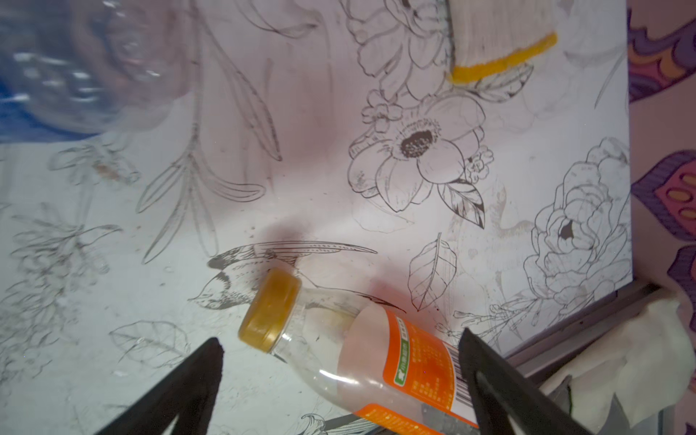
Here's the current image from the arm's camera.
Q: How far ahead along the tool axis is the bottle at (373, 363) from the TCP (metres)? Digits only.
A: 0.023
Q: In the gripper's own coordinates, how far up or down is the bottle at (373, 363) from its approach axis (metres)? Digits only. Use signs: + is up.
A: -0.041
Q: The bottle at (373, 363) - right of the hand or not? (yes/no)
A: Yes
